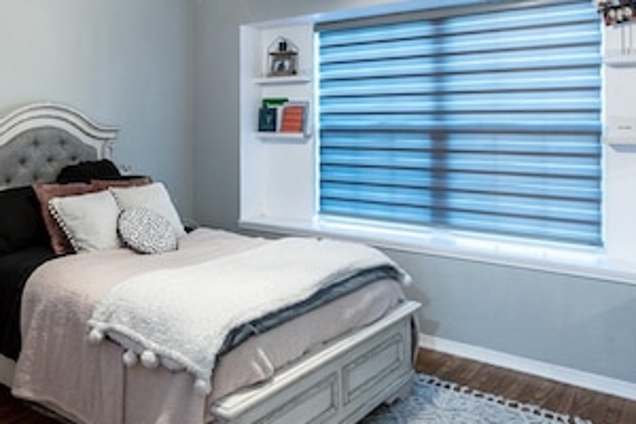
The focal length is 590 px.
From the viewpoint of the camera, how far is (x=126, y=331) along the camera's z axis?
6.82 feet

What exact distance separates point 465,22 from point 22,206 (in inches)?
114

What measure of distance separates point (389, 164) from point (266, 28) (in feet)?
4.56

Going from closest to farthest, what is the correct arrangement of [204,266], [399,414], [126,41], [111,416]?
1. [111,416]
2. [204,266]
3. [399,414]
4. [126,41]

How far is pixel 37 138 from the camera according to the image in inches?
129

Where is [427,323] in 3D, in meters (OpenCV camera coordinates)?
(0.60, 0.64, 3.92)

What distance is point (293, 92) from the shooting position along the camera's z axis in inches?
176

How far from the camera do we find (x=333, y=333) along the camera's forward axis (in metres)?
2.51

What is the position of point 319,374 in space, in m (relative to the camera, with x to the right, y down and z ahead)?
(-0.02, 0.60, 2.39)

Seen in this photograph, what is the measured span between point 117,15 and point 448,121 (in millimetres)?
2319

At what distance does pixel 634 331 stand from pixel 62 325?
9.01 feet

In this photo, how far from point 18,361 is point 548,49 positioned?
328 cm

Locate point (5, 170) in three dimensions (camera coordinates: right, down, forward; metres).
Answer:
(-1.79, -0.22, 3.10)

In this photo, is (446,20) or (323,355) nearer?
(323,355)

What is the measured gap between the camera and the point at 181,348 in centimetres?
195

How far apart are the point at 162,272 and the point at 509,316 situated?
211 cm

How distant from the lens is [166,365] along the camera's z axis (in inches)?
78.6

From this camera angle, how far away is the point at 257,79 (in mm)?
4429

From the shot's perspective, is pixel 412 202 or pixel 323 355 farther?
pixel 412 202

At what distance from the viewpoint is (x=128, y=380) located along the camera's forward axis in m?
2.11

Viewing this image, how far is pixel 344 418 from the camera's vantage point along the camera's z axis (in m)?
2.59

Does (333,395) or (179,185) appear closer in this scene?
(333,395)

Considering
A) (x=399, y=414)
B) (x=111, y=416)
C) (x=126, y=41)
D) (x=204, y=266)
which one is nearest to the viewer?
(x=111, y=416)
